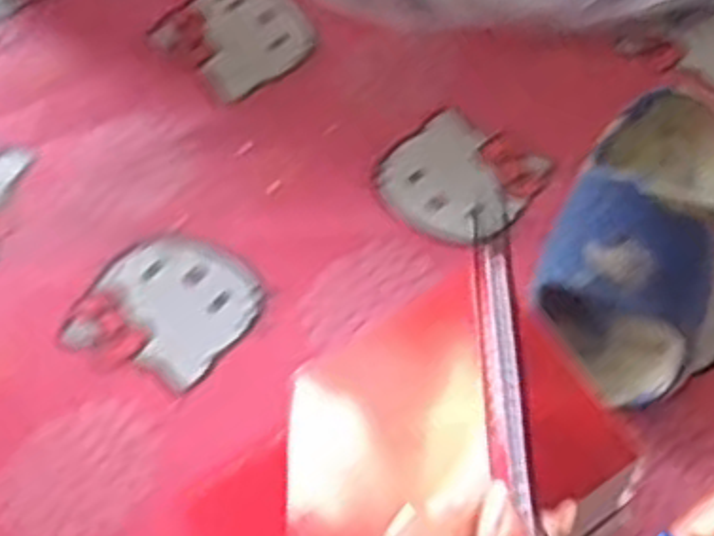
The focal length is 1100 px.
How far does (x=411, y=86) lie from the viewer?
61.7 cm

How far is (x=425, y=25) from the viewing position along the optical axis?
62.6cm

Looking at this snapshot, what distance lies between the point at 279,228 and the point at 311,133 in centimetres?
6.0

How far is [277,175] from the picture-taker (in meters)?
0.60

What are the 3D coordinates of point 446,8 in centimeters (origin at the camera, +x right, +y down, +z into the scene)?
(4.9, -14.3, 60.7)

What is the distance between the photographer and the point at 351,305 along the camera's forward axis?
55.8cm

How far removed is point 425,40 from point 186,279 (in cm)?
18.3

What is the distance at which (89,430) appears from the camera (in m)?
0.56

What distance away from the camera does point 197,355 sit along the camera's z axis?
56.4cm

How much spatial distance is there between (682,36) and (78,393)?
363mm

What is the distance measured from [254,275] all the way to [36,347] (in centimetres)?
10.4

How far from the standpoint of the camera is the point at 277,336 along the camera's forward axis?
0.56m

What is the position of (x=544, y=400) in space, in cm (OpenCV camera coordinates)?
(6.3, 4.4, 36.7)

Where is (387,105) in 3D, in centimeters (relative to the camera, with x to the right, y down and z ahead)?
(1.8, -9.0, 61.6)

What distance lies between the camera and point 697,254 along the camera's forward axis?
1.609 ft

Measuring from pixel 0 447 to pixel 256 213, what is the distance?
155 millimetres

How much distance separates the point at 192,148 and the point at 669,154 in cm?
25.3

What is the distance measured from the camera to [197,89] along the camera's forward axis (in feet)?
2.10
